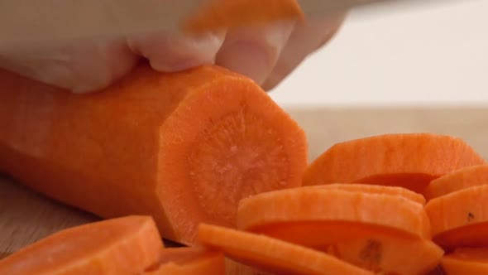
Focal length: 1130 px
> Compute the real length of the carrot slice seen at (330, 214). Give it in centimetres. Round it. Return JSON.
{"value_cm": 3}
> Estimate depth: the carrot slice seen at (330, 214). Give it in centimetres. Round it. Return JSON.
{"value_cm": 20}
